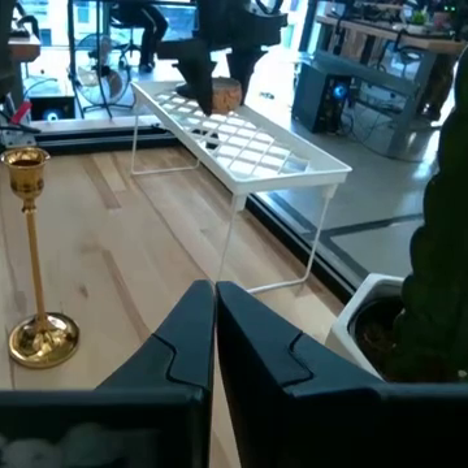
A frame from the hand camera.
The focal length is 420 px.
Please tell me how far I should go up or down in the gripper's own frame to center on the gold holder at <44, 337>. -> down 173 mm
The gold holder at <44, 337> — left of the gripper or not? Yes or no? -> yes
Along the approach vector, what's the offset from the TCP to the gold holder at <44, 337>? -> 233 mm
